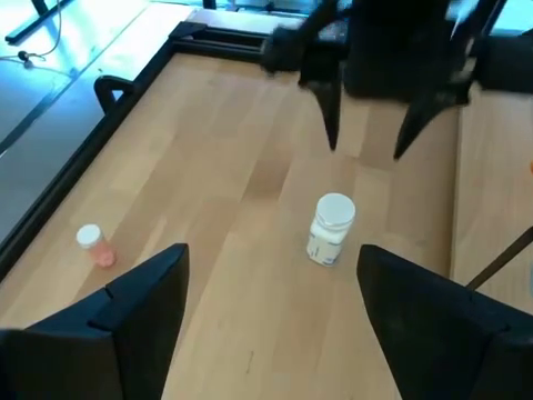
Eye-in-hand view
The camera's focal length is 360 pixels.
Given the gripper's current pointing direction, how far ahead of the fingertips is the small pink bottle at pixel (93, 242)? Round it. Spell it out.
twenty-five centimetres
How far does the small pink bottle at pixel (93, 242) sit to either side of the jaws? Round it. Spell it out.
seventeen centimetres left
